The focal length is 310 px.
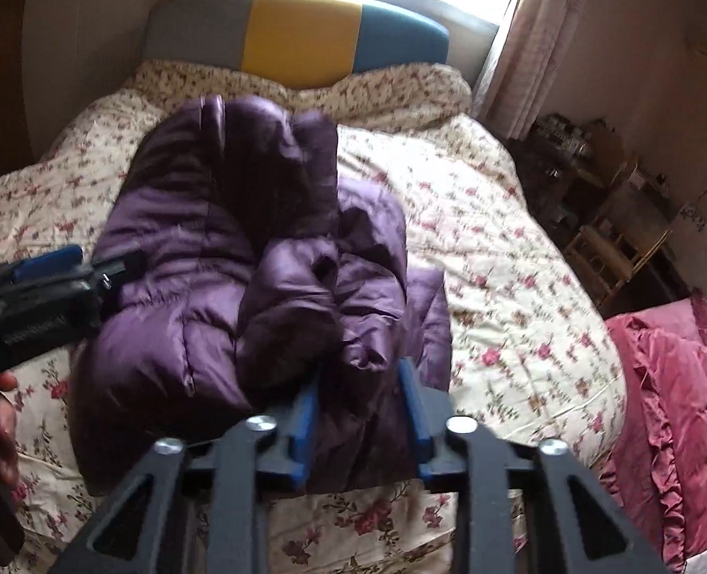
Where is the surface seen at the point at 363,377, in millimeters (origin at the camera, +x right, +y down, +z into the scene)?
(3, 33, 109)

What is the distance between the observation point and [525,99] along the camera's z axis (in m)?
1.069

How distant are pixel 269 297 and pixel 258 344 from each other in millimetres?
19

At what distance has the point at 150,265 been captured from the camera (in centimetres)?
14.6

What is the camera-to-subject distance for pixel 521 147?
139.6 cm

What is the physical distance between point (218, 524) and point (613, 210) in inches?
76.55

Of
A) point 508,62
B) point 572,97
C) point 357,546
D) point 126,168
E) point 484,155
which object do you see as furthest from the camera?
point 572,97

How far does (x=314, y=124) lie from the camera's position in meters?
0.194

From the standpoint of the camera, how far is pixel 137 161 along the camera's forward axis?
197 mm

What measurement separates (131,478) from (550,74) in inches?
70.19

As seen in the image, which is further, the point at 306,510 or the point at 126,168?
the point at 126,168

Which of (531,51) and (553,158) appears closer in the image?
(531,51)

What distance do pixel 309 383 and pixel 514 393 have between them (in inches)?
10.01

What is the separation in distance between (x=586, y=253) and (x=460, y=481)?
1.609 meters

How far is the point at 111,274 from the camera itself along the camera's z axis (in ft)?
0.372

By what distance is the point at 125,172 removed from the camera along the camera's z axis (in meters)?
0.356

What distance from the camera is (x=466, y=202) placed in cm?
50.9

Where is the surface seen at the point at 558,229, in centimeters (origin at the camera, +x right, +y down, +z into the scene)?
(122.1, -34.8, 153.2)

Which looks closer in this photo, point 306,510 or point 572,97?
point 306,510

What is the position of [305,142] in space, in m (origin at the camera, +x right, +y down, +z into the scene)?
(-0.032, -0.096, 0.188)

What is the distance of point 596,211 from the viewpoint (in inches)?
50.03

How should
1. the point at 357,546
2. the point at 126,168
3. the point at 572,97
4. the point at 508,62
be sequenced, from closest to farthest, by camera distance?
1. the point at 357,546
2. the point at 126,168
3. the point at 508,62
4. the point at 572,97

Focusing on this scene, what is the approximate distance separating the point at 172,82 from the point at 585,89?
2.207 m
